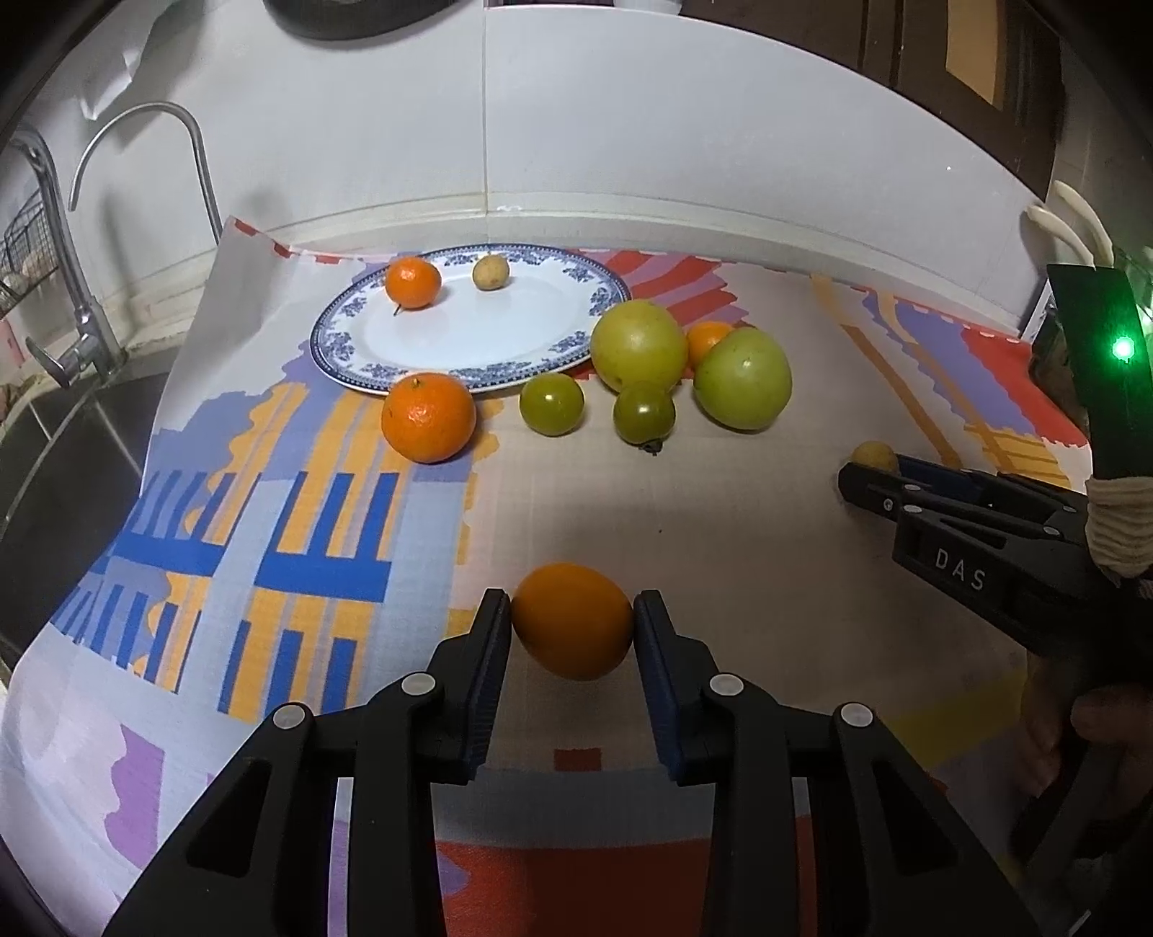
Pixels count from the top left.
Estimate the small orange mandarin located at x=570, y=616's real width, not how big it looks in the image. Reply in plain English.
It measures about 33 millimeters.
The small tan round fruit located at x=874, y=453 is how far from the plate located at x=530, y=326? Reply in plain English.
211 millimeters
